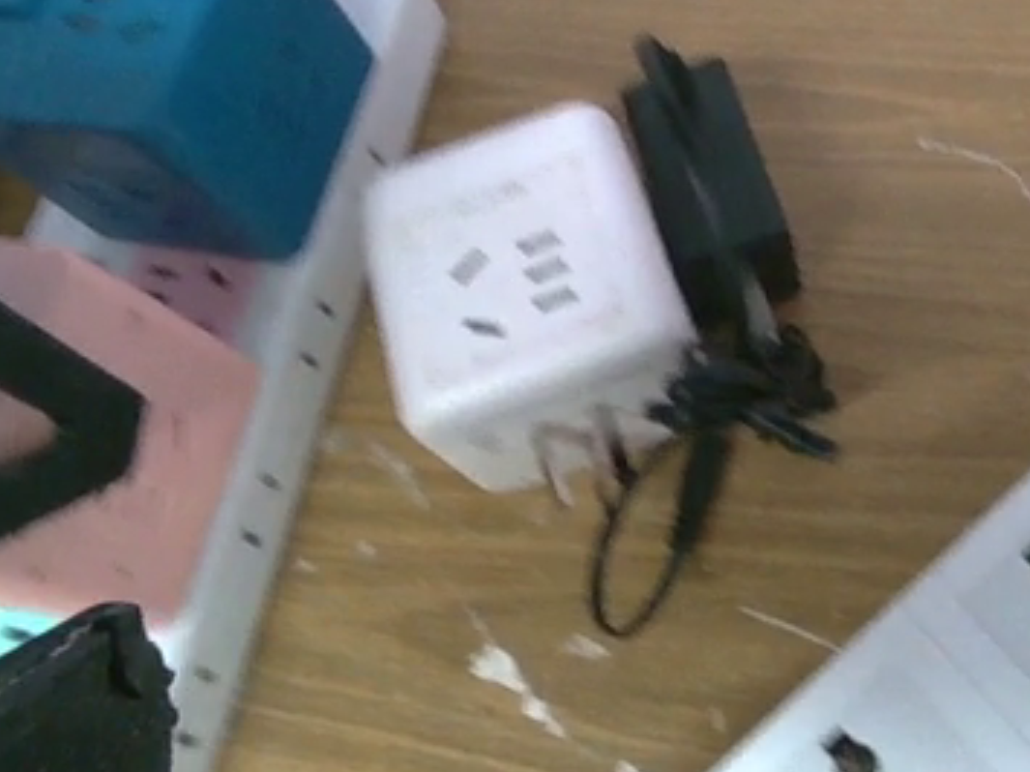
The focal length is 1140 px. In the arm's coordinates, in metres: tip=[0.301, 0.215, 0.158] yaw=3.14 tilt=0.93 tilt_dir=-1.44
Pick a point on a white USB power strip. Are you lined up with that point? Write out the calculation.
White USB power strip: at (947, 764)
Spot straight below the gripper: (805, 754)
Gap right in the picture ≈ 0.024 m
Gap up in the picture ≈ -0.002 m
Picture right, in the arm's axes = (cos(yaw), sin(yaw)) = (cos(3.14), sin(3.14)) = (-1.000, 0.002)
Picture up, in the arm's axes = (-sin(yaw), cos(yaw)) = (-0.002, -1.000)
Move = gap right × picture right + gap up × picture up = 0.024 × (-1.000, 0.002) + (-0.002) × (-0.002, -1.000) = (-0.024, 0.002) m
Goal = tip + move = (0.301, 0.215) + (-0.024, 0.002) = (0.277, 0.217) m
Length of the move = √((-0.024)² + 0.002²) = 0.024 m
Lined up (within 0.02 m)? 0.024 ≥ 0.02, so no
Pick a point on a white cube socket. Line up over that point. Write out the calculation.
White cube socket: at (535, 326)
Spot straight below the gripper: (805, 754)
Gap right in the picture ≈ -0.044 m
Gap up in the picture ≈ 0.073 m
Picture right, in the arm's axes = (cos(yaw), sin(yaw)) = (cos(3.14), sin(3.14)) = (-1.000, 0.002)
Picture up, in the arm's axes = (-sin(yaw), cos(yaw)) = (-0.002, -1.000)
Move = gap right × picture right + gap up × picture up = -0.044 × (-1.000, 0.002) + 0.073 × (-0.002, -1.000) = (0.044, -0.073) m
Goal = tip + move = (0.301, 0.215) + (0.044, -0.073) = (0.345, 0.142) m
Length of the move = √(0.044² + (-0.073)²) = 0.085 m
Already lined up (within 0.02 m)? 0.085 ≥ 0.02, so no
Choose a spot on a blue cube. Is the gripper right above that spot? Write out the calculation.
Blue cube: at (146, 53)
Spot straight below the gripper: (805, 754)
Gap right in the picture ≈ -0.112 m
Gap up in the picture ≈ 0.121 m
Picture right, in the arm's axes = (cos(yaw), sin(yaw)) = (cos(3.14), sin(3.14)) = (-1.000, 0.002)
Picture up, in the arm's axes = (-sin(yaw), cos(yaw)) = (-0.002, -1.000)
Move = gap right × picture right + gap up × picture up = -0.112 × (-1.000, 0.002) + 0.121 × (-0.002, -1.000) = (0.112, -0.121) m
Goal = tip + move = (0.301, 0.215) + (0.112, -0.121) = (0.413, 0.094) m
Length of the move = √(0.112² + (-0.121)²) = 0.165 m
Lined up (within 0.02 m)? 0.165 ≥ 0.02, so no
